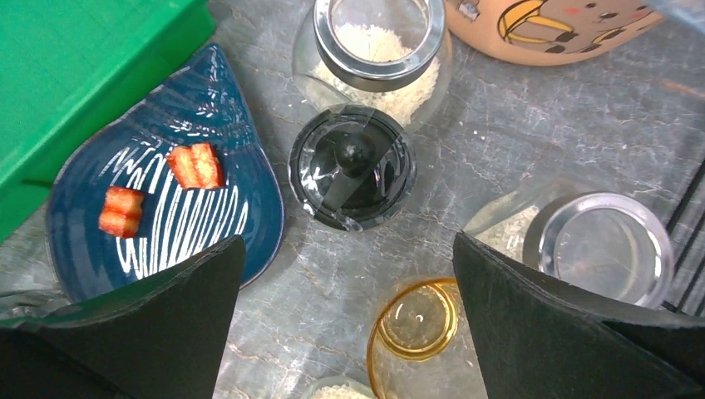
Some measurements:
Question: If your gaze crosses the photo side to side and lands on the black lid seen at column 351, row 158 later than the silver-lidded jar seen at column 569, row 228, which edge is it heading toward, left or right?
Answer: left

Question: If a person described the silver-lidded jar as being to the left of the black lid here, did they make an error?
Answer: yes

Question: With y measured upward from the image's bottom edge, which of the silver-lidded jar or the black lid comes first when sorting by y ascending?
Answer: the silver-lidded jar

